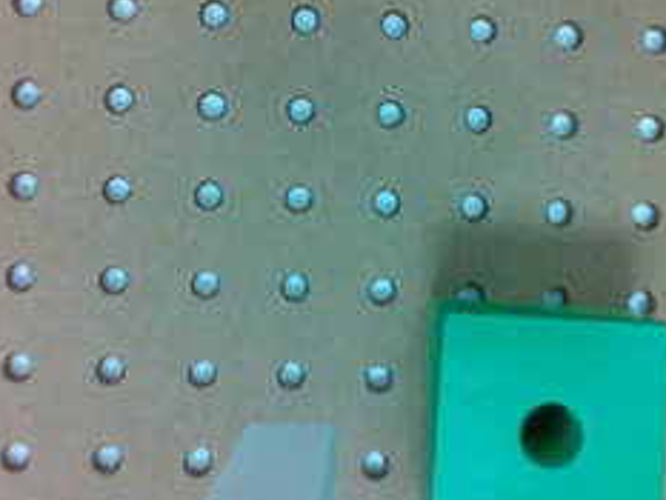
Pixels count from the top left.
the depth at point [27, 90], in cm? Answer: Maybe 23.4 centimeters.
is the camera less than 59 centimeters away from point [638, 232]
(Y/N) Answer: Y
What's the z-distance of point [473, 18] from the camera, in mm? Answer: Somewhere near 233 millimeters.
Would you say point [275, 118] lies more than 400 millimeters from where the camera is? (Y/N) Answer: N
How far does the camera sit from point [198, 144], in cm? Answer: Roughly 23.5 centimeters.
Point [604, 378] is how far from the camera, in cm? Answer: It's 20.7 centimeters away.
